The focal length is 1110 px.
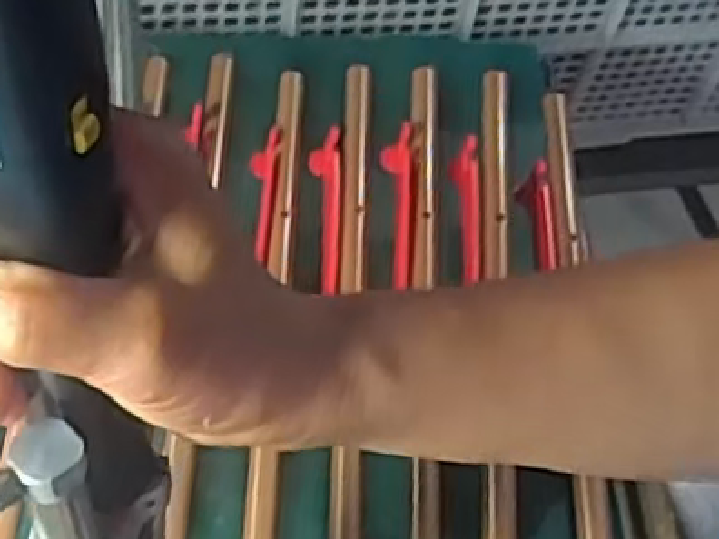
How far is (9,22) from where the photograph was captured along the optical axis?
8.06 inches

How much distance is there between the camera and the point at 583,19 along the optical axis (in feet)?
3.418

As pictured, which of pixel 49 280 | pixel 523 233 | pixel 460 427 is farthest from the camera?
pixel 523 233

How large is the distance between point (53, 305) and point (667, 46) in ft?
3.160

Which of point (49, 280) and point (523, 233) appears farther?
point (523, 233)

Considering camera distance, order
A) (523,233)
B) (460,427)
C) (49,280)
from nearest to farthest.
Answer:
1. (49,280)
2. (460,427)
3. (523,233)

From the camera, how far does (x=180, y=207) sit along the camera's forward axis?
0.279m

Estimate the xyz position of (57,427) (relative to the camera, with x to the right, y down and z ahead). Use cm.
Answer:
(-8.0, 4.1, 28.8)

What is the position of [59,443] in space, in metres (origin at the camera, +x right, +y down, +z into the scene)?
(-0.079, 0.045, 0.286)

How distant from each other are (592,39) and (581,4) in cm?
5.3

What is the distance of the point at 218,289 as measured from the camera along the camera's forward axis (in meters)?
0.275

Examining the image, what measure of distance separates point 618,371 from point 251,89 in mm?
515

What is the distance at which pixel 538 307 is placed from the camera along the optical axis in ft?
1.114

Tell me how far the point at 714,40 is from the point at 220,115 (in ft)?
2.078

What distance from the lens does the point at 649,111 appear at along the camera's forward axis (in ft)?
3.936

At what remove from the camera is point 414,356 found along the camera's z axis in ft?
1.032

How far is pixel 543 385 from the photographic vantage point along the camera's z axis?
336mm

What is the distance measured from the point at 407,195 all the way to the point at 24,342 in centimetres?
45.1

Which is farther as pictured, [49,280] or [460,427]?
[460,427]

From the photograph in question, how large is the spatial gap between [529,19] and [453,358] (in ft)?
2.492

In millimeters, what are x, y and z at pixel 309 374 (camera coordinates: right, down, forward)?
(-14, 27, 293)

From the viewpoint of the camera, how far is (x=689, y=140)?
4.110ft
